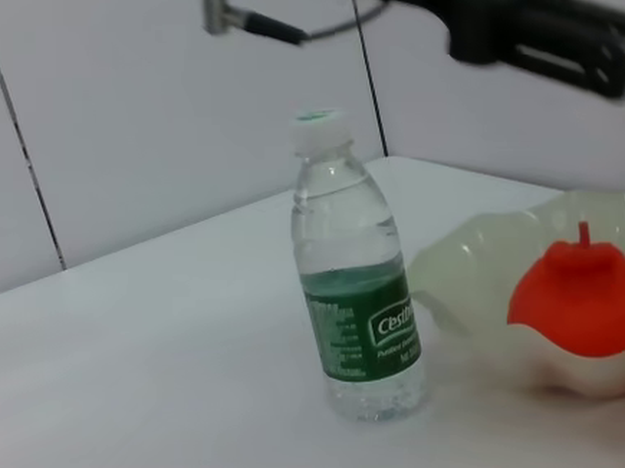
depth at the spot at [229, 419]	54.6cm
direct distance the spot at [496, 134]–the spot at [480, 369]	39.5cm
camera-to-spot at [377, 157] distance	106.2cm
the spot at [303, 187] distance from viewpoint	48.0cm
the spot at [480, 369] range from camera	53.6cm
the spot at [506, 272] vs the spot at [496, 134] closest	The spot at [506, 272]
the spot at [403, 409] observed depth	50.3cm
range the spot at [506, 272] to the spot at [303, 187]	18.9cm
